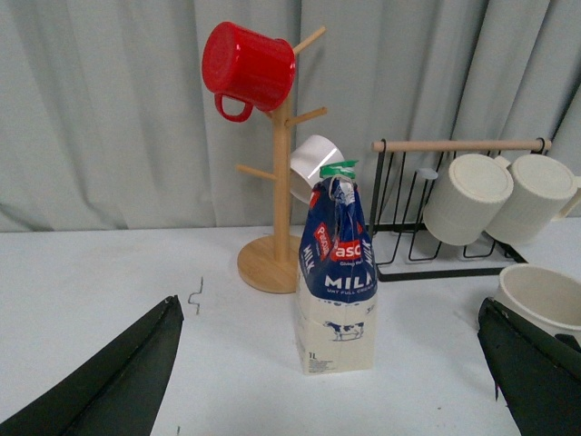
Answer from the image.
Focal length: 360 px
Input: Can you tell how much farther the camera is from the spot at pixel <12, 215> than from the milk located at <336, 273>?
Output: 26.8 cm
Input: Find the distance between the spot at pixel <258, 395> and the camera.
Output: 35.2 cm
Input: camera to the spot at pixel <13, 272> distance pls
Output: 50.9 cm
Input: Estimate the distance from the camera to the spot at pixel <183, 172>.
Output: 53.4 cm
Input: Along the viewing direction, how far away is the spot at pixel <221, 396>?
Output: 35.0 cm
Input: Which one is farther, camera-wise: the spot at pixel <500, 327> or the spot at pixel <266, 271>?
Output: the spot at pixel <266, 271>
